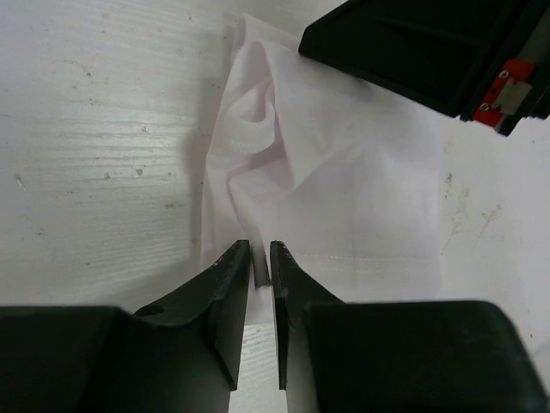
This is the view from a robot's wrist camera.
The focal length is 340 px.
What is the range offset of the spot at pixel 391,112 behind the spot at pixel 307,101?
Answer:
about 38 millimeters
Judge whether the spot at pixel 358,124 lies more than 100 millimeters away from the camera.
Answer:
yes
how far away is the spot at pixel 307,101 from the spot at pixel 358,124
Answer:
about 41 millimeters
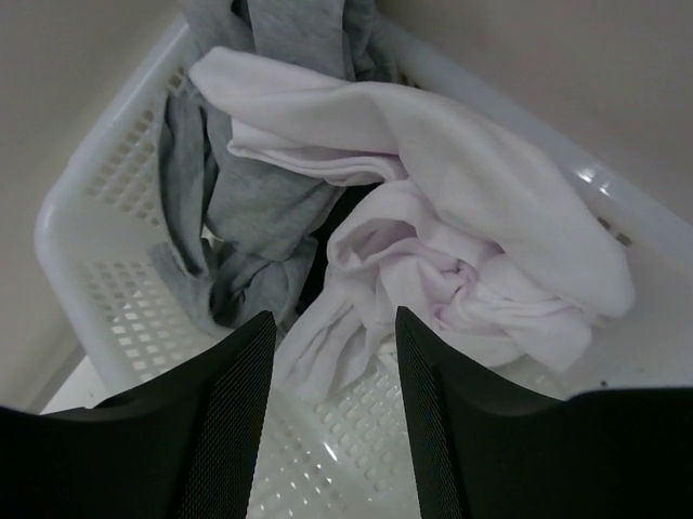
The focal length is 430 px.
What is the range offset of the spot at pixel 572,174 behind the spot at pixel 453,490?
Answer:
about 111 millimeters
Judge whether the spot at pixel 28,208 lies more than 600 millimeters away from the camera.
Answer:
no
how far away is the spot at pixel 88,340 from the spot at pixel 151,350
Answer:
about 38 millimeters
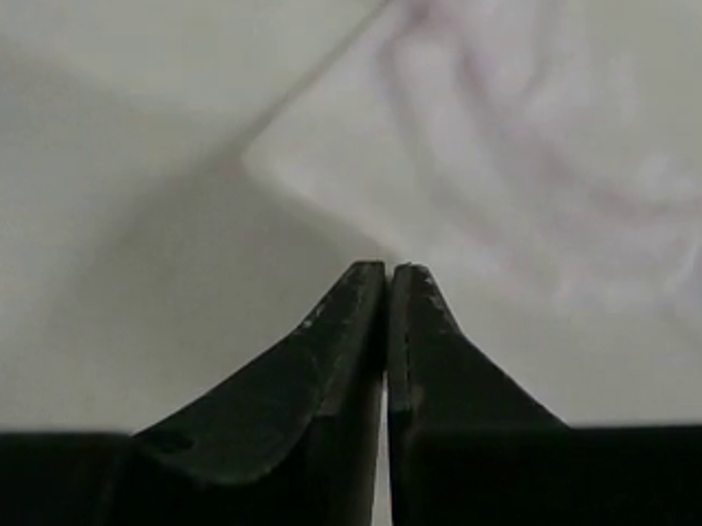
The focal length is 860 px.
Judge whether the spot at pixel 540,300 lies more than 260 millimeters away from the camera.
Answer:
yes
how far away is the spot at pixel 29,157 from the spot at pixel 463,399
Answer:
about 275 millimeters
